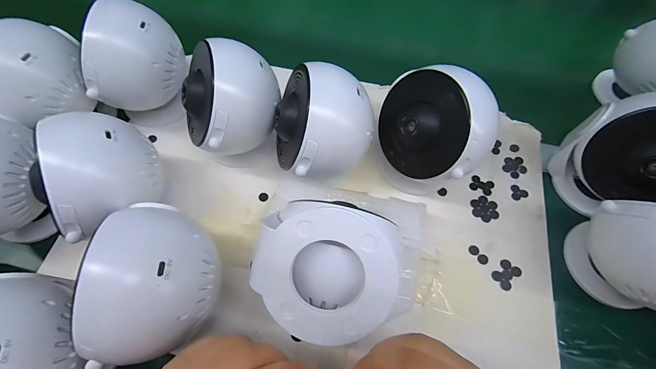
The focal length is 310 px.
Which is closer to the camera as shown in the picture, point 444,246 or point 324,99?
point 324,99

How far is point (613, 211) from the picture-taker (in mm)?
257

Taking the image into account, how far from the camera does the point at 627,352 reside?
282mm

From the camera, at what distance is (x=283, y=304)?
197mm

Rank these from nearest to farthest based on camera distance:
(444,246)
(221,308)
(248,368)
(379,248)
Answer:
(248,368) → (379,248) → (221,308) → (444,246)

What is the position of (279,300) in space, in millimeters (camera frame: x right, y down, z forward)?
(-31, 74, 197)

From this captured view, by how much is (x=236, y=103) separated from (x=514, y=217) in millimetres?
306

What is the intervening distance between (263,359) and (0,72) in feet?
1.098

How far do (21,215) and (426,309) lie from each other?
0.372 metres

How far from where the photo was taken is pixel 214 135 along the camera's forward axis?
27.4 centimetres

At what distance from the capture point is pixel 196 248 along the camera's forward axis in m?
0.220

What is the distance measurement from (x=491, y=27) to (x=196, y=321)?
1342 mm

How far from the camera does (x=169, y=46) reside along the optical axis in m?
0.315

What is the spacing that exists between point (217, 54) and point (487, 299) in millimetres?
331

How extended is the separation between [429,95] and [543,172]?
192 mm

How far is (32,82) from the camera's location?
11.08 inches

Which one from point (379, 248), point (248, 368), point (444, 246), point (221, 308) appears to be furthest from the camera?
point (444, 246)

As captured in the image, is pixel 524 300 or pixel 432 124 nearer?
pixel 432 124

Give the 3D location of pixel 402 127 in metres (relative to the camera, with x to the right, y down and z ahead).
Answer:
(0.068, -0.052, 0.284)

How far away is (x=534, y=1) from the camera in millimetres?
1065

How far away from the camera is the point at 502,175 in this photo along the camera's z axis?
0.356 meters

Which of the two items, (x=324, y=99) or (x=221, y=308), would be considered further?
(x=221, y=308)

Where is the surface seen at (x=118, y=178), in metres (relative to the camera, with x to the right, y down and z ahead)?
(-0.164, -0.005, 0.243)
